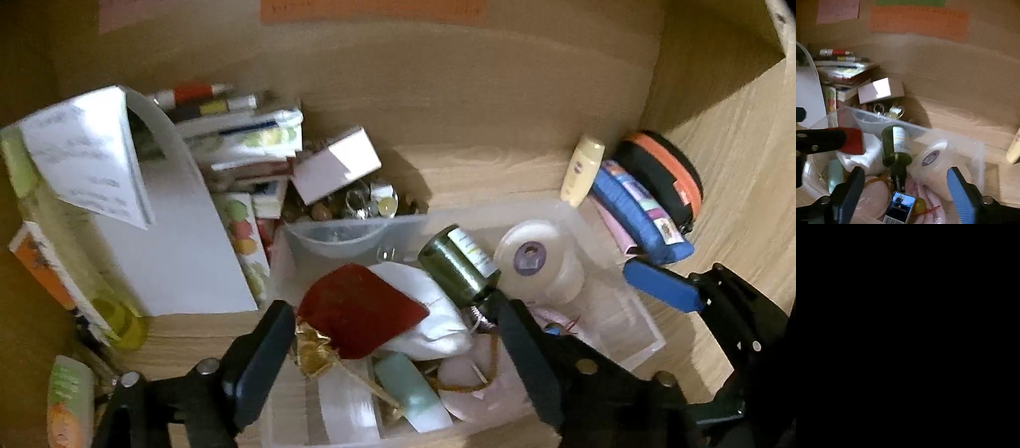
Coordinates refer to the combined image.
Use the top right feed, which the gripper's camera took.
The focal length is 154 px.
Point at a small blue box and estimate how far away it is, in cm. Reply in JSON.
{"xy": [898, 209], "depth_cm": 15.0}
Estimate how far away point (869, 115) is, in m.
0.26
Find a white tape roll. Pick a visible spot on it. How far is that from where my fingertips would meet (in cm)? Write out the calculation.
Where the fingertips would meet: pixel (906, 174), depth ~ 12.9 cm
White tape roll: pixel (933, 158), depth ~ 18.6 cm
Ahead = object depth - fingertip depth = 18.6 - 12.9 = 5.7 cm
Right of the fingertips ~ 3.4 cm
Down from the fingertips ~ -0.4 cm
Distance = sqrt(ahead**2 + right**2 + down**2) = sqrt(5.7**2 + 3.4**2 + (-0.4)**2) = 6.6 cm
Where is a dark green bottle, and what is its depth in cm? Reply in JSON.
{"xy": [896, 146], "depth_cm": 19.7}
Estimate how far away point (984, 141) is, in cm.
32.9
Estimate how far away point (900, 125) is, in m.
0.24
